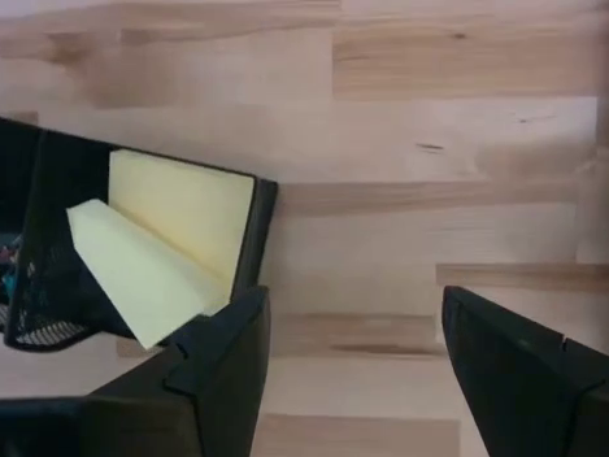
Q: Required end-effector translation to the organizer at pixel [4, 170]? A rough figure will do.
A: Left 0.19 m, then up 0.00 m, then forward 0.14 m
